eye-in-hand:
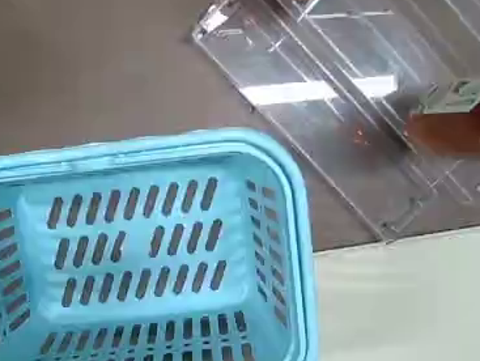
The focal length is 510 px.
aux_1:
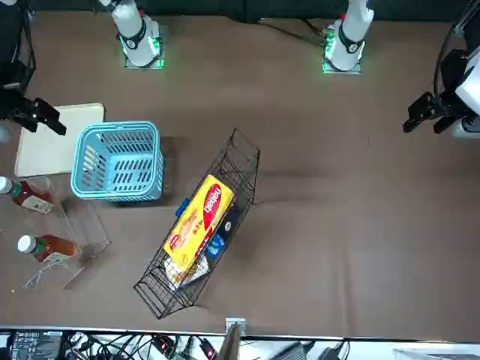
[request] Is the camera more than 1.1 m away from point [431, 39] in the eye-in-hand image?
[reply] No.
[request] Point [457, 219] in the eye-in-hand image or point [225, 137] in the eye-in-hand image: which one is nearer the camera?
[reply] In the depth comparison of point [457, 219] in the eye-in-hand image and point [225, 137] in the eye-in-hand image, the closer one is point [225, 137] in the eye-in-hand image.
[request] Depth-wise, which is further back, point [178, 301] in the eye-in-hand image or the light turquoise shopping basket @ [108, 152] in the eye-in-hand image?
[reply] Of point [178, 301] in the eye-in-hand image and the light turquoise shopping basket @ [108, 152] in the eye-in-hand image, the camera is farther from point [178, 301] in the eye-in-hand image.
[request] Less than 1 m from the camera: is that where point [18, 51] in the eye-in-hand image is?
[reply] Yes.
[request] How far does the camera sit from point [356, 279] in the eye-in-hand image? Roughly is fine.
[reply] Point [356, 279] in the eye-in-hand image has a depth from the camera of 0.59 m.
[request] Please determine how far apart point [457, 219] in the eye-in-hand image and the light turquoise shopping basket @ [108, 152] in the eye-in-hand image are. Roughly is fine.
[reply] The straight-line distance between point [457, 219] in the eye-in-hand image and the light turquoise shopping basket @ [108, 152] in the eye-in-hand image is 0.41 m.
